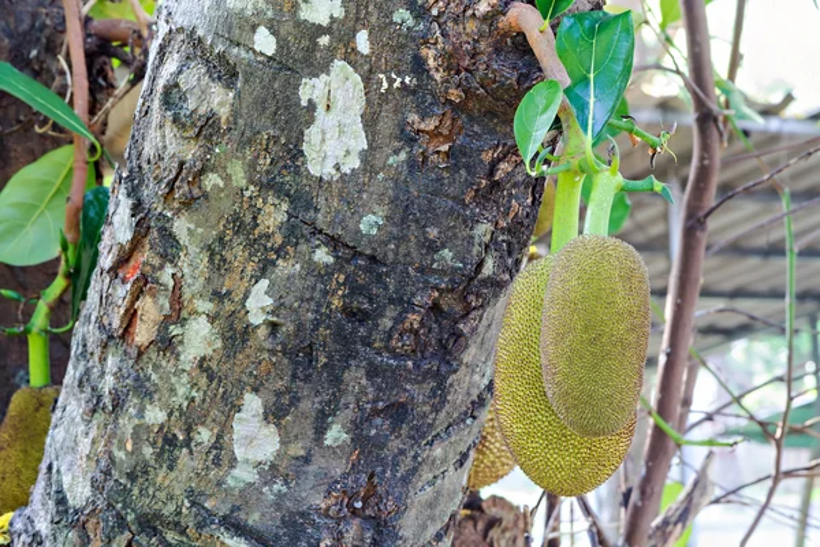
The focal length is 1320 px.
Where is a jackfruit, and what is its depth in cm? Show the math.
Location: (533, 408)
Edges: (514, 282), (574, 495)
Apparent size = √((574 - 514)² + (495 - 282)²) = 221 px
Physical size ≈ 21.5 cm
Distance = focal length × physical size / apparent size = 1320 × 21.5 / 221 = 128.4 cm
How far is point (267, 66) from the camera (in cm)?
126.3
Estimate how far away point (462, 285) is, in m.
1.276
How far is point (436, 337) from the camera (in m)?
1.287
